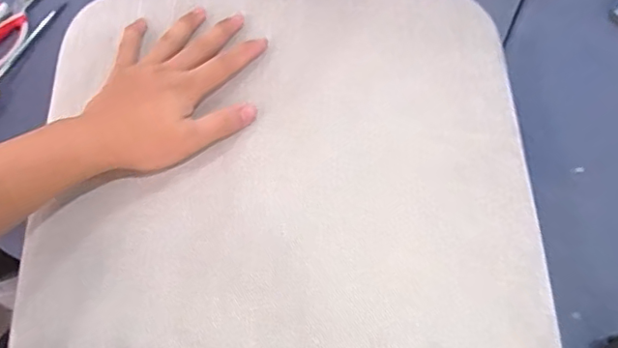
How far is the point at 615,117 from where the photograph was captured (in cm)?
61.4

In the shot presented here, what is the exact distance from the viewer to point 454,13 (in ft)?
1.89

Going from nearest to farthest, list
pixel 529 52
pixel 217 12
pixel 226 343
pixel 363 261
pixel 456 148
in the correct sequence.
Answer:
pixel 226 343
pixel 363 261
pixel 456 148
pixel 217 12
pixel 529 52

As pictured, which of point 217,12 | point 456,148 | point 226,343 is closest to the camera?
point 226,343

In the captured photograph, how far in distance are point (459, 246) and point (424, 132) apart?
108 millimetres

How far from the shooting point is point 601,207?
1.822 feet

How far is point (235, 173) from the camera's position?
0.47m

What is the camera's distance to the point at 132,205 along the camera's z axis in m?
0.45

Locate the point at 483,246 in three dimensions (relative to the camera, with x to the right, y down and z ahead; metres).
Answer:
(0.140, 0.060, 0.453)

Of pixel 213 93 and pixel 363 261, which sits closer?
pixel 363 261

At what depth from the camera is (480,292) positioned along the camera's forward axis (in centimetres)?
43.8

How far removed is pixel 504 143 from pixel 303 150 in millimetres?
179

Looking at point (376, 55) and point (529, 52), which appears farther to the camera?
point (529, 52)

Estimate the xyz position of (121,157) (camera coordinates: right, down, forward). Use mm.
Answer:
(-154, -14, 428)

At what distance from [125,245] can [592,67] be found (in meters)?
0.55

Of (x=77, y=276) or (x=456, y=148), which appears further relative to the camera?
(x=456, y=148)

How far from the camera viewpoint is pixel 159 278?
1.384 feet

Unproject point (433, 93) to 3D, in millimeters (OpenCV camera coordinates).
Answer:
(113, -74, 514)

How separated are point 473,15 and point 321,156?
0.24m

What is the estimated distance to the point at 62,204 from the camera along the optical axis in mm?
448

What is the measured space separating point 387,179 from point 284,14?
20.4 centimetres

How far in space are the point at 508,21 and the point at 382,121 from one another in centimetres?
28.5

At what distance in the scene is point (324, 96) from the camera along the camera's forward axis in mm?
508
